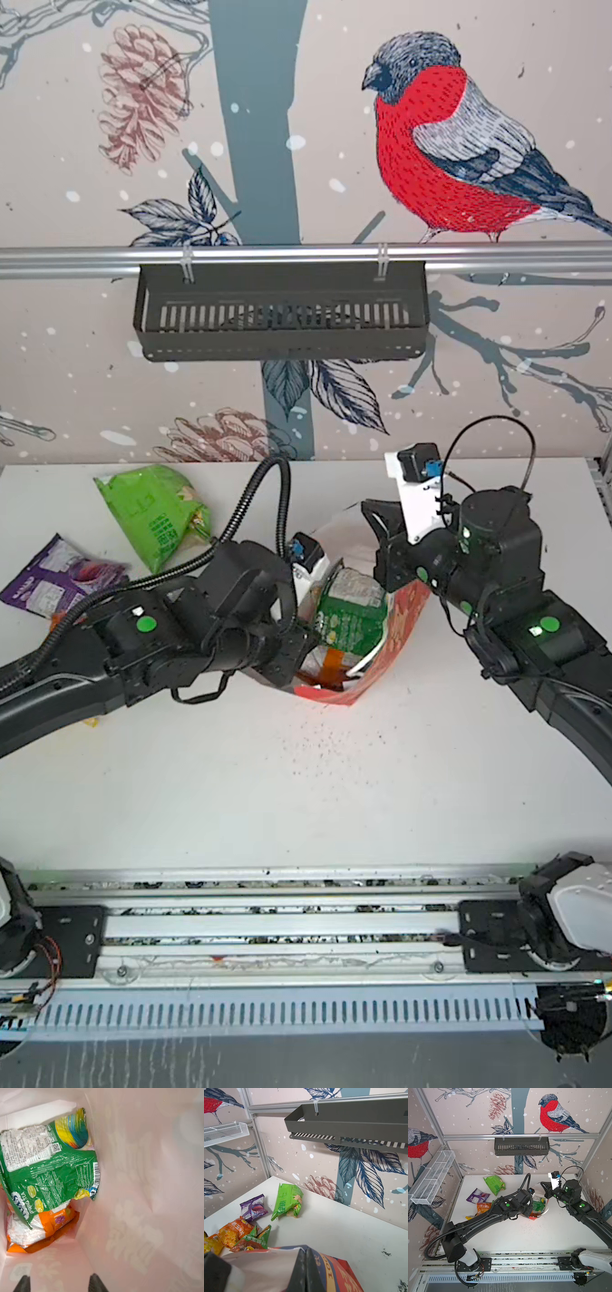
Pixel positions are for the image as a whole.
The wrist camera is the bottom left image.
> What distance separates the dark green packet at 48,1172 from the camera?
0.206 m
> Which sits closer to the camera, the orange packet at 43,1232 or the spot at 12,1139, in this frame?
The spot at 12,1139
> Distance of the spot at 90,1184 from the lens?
0.231 m
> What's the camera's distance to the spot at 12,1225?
0.214 m
